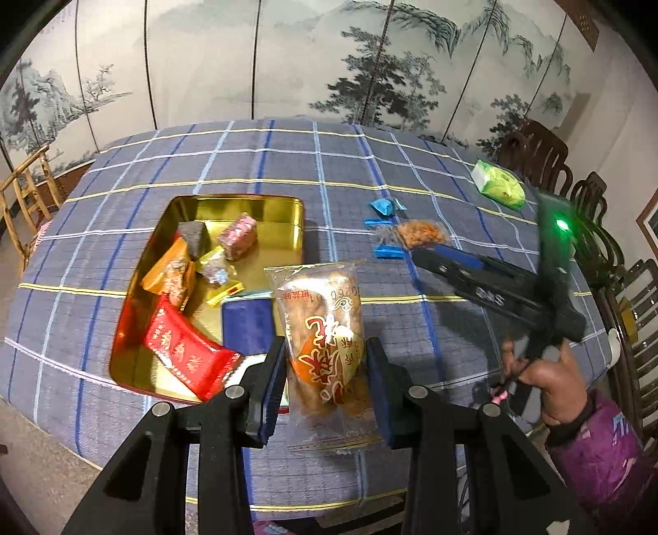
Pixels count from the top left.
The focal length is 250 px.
### depth of the surface at (380, 490)
A. 17.5 centimetres
B. 31.5 centimetres
A. 17.5 centimetres

### Compute the depth of the surface at (466, 329) in camera coordinates.
A. 13.7 centimetres
B. 28.6 centimetres
C. 6.5 centimetres
B. 28.6 centimetres

### Give me the range from the camera to the surface at (252, 411).
A. 12.1 centimetres
B. 7.1 centimetres
B. 7.1 centimetres

### Distance, the surface at (380, 490) to the surface at (351, 101)?
A. 122.2 centimetres
B. 51.8 centimetres
C. 79.6 centimetres
D. 33.7 centimetres
A. 122.2 centimetres

### How far off is the surface at (252, 411) from the surface at (138, 285)?
A. 22.1 centimetres
B. 10.8 centimetres
A. 22.1 centimetres

### is the surface at (512, 182) further away than 34 centimetres from cam
A. No
B. Yes
B. Yes

